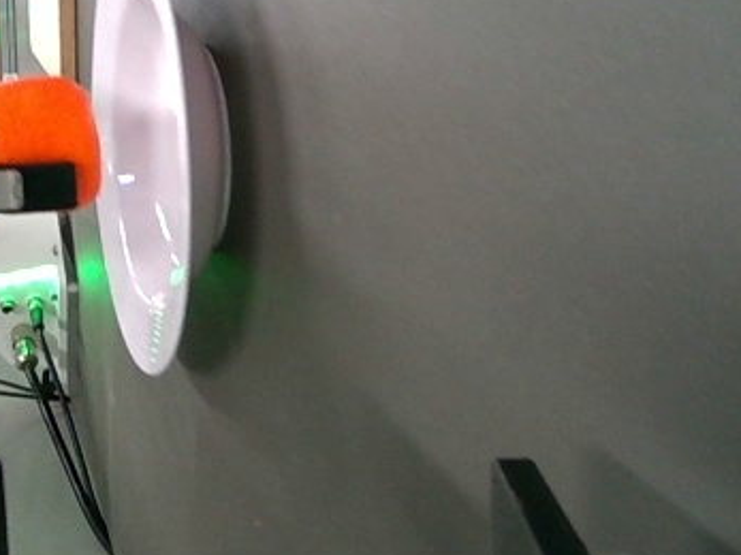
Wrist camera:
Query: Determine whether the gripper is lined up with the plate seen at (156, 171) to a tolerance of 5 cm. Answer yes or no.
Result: No
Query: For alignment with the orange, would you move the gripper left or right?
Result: left
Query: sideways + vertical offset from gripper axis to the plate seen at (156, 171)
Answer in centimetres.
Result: 5.4 to the left, then 4.0 up
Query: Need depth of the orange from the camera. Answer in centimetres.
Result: 36.3
